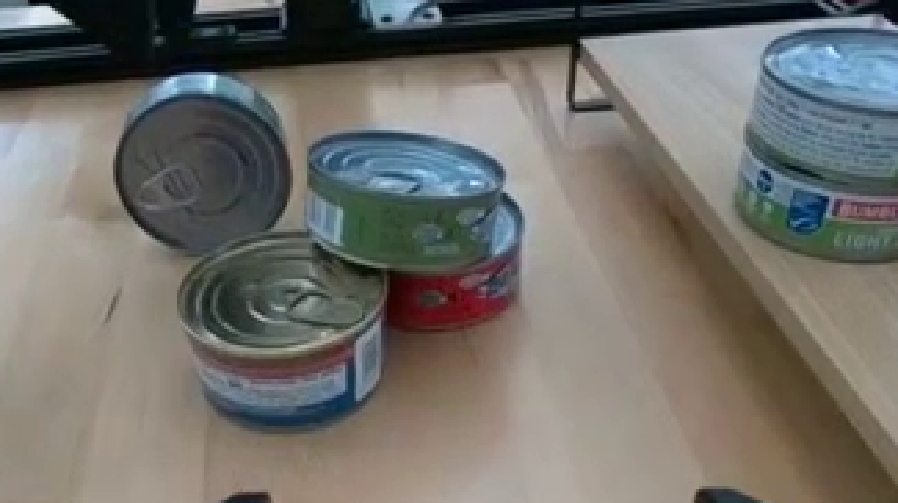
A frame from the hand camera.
### If this shot were displayed mirrored, like a selfie preview, is the silver-lidded can at [205, 172] on the right or left of the red-labelled can at [443, 299]?
Right.

### Which edge of the image, left or right, should be trimmed inward to remove the green-labelled can at [407, 186] while keeping the silver-lidded can at [205, 172]?
Right.

### If you faced the camera, which of your ears, left or right, would be farther from the tin at [277, 305]?
Left.

